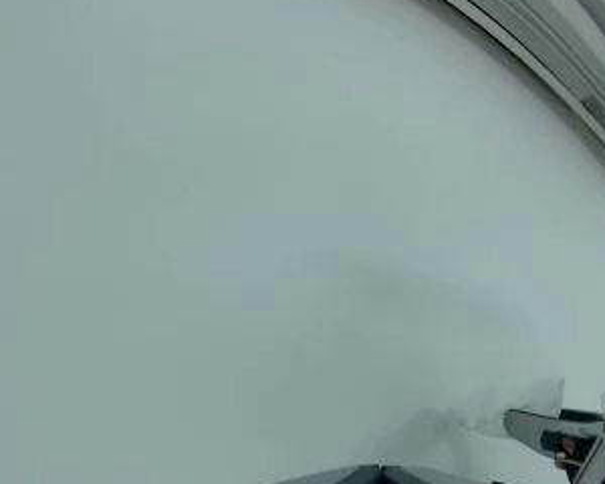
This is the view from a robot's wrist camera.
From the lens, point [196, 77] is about 0.493 m away.
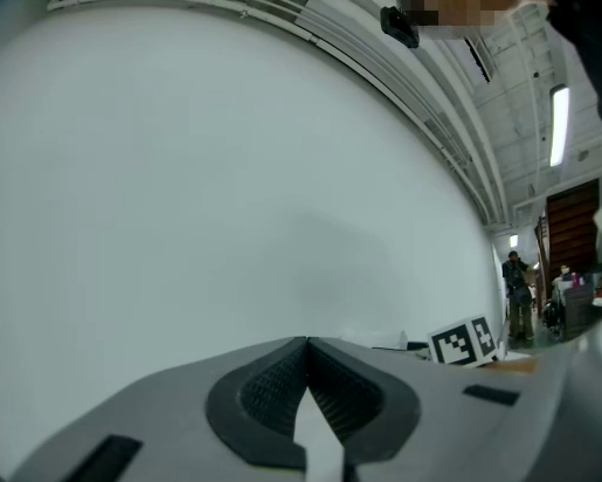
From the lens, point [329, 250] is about 0.455 m away.
